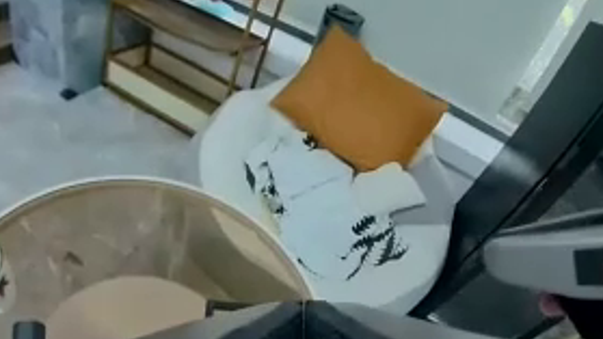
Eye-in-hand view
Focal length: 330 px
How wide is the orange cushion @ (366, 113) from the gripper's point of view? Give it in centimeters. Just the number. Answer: 36.0
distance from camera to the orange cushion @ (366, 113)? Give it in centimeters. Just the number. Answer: 114.7
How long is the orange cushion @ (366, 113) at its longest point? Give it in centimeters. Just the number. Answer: 52.1
